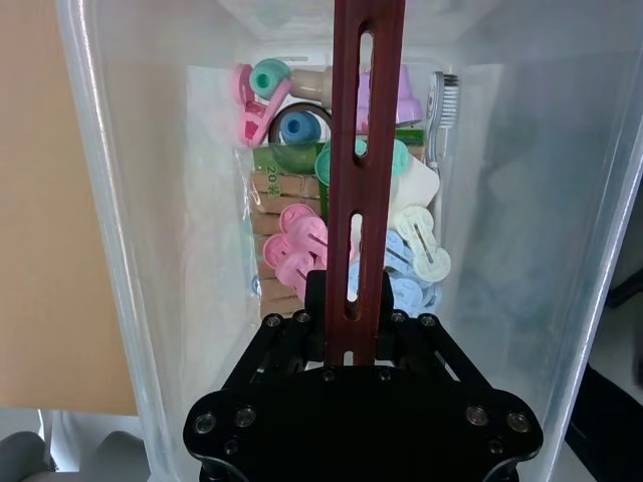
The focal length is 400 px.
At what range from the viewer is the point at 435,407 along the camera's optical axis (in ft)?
0.366

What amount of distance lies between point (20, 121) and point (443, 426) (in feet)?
1.639

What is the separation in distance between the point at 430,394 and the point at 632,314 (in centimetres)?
116.3

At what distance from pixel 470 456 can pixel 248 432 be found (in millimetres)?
58

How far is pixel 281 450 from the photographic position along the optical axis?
0.331 feet

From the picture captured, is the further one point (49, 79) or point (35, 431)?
point (35, 431)

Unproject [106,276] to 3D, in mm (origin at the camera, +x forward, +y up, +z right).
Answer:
(462, -42, -250)

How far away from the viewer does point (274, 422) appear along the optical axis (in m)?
0.108

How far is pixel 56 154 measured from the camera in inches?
16.71

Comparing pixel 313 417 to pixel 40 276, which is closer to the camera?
pixel 313 417

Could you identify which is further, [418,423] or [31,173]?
[31,173]

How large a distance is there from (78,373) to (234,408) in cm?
48.7

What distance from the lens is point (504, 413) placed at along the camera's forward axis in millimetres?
110

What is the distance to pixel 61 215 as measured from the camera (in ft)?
1.452

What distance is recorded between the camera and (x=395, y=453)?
10.0 cm

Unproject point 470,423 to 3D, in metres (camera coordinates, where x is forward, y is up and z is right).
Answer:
(0.107, -0.050, 0.041)

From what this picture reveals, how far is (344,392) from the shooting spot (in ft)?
0.383
